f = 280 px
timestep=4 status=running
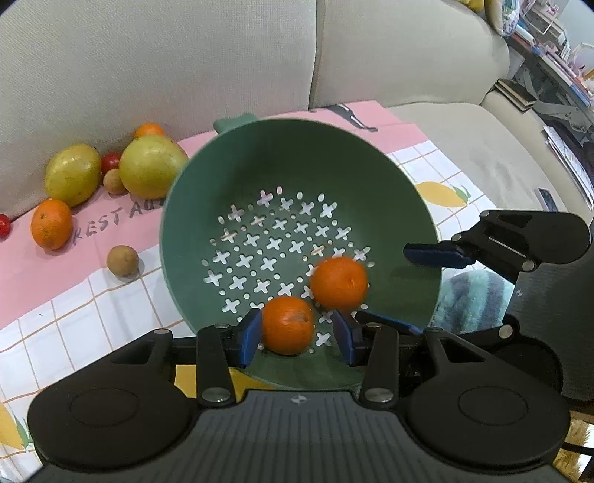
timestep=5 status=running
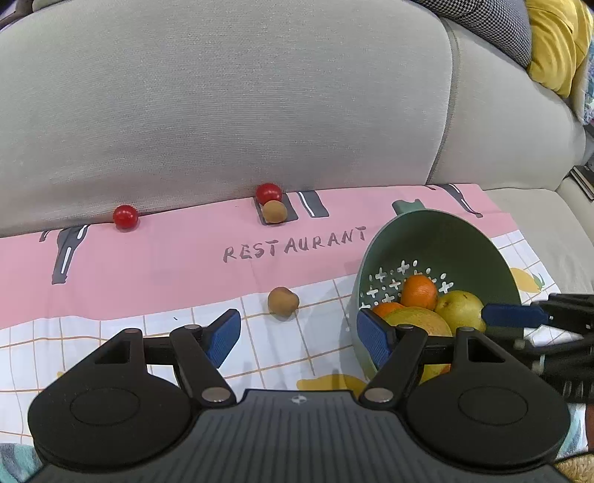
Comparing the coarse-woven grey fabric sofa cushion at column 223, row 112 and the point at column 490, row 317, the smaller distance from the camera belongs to the point at column 490, row 317.
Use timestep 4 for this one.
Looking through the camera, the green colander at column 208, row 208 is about 20.6 centimeters away.
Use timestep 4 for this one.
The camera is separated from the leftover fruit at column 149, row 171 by 21.3 centimeters.
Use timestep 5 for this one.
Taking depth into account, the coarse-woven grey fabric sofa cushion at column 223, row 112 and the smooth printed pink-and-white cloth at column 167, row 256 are 16.7 centimeters apart.
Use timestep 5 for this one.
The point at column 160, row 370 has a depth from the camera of 18.6 centimeters.
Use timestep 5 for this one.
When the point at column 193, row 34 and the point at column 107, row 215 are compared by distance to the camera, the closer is the point at column 193, row 34.
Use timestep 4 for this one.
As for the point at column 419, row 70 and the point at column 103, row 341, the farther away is the point at column 419, row 70.
